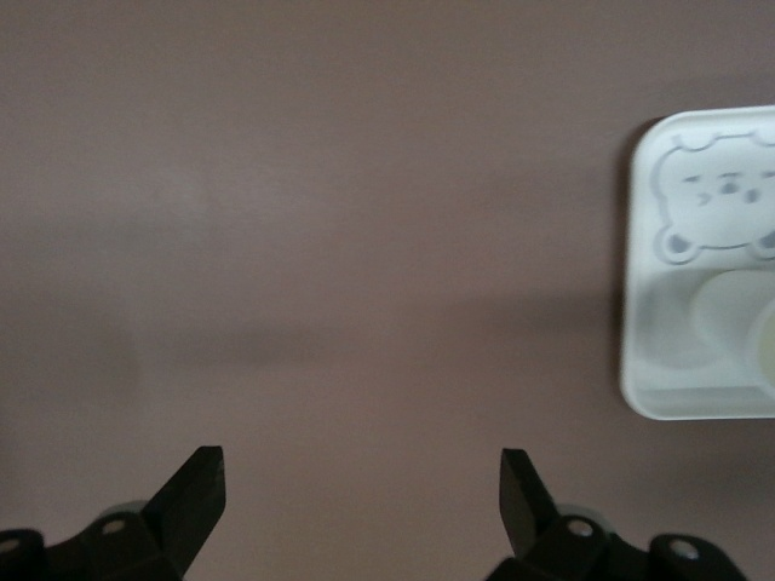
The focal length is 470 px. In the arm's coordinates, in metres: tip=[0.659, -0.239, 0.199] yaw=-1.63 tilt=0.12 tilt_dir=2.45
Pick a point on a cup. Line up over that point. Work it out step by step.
Cup: at (733, 308)
Where the gripper would land: (397, 327)
Gap right in the picture ≈ 0.223 m
Gap up in the picture ≈ 0.024 m
Picture right, in the arm's axes = (cos(yaw), sin(yaw)) = (cos(-1.63), sin(-1.63)) = (-0.059, -0.998)
Picture up, in the arm's axes = (-sin(yaw), cos(yaw)) = (0.998, -0.059)
Move = gap right * picture right + gap up * picture up = 0.223 * (-0.059, -0.998) + 0.024 * (0.998, -0.059) = (0.011, -0.224) m
Goal = tip + move = (0.659, -0.239) + (0.011, -0.224) = (0.670, -0.463) m
Length of the move = sqrt(0.011^2 + (-0.224)^2) = 0.224 m
Lined up to begin with (within 0.02 m)? 0.224 >= 0.02, so no
